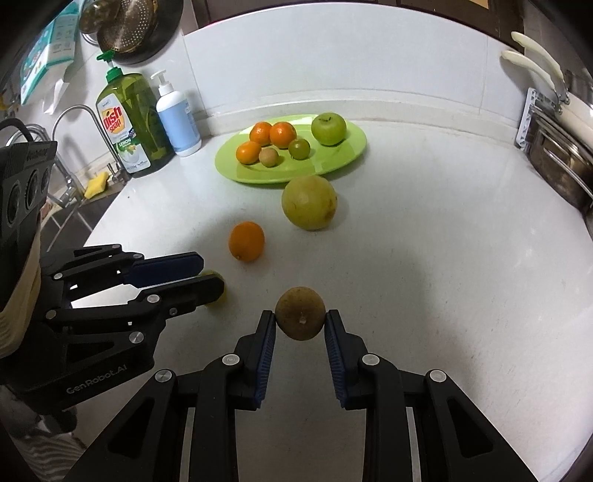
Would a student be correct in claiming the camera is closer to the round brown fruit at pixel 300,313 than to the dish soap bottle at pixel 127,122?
yes
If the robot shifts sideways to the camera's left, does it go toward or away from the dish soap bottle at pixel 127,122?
toward
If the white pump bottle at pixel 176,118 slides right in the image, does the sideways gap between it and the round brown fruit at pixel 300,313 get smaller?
yes
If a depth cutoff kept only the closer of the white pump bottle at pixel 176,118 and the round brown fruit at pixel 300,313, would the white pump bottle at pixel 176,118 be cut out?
yes
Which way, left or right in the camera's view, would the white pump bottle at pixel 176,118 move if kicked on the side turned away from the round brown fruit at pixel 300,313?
right
